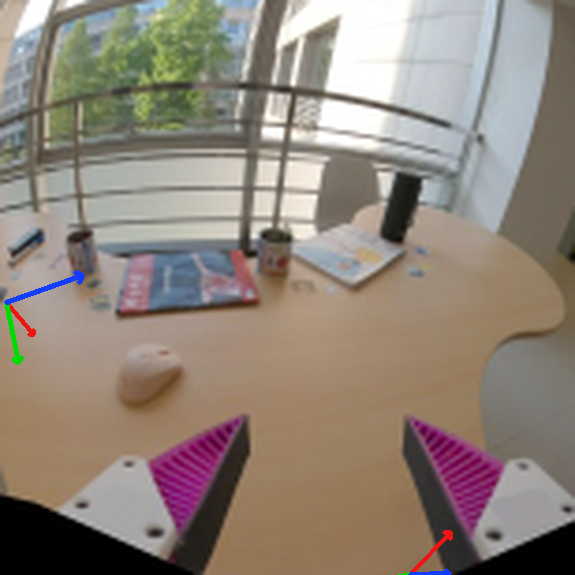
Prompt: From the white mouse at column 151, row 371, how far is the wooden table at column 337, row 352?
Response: 30.0 cm

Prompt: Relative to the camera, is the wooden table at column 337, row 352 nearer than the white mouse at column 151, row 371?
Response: no

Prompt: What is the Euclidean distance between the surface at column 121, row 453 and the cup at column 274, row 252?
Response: 47.5 cm

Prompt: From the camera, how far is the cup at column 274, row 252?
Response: 67.0 cm

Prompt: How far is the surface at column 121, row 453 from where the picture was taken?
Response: 33.7 cm

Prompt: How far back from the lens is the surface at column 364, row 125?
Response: 187.1 cm

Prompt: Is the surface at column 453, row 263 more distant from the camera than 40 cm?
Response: yes

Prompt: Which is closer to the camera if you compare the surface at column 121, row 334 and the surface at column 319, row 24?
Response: the surface at column 121, row 334

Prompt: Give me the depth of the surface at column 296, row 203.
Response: 208.8 cm

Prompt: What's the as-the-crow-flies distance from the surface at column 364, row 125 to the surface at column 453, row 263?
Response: 138.5 cm

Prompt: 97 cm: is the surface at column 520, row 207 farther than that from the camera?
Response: yes

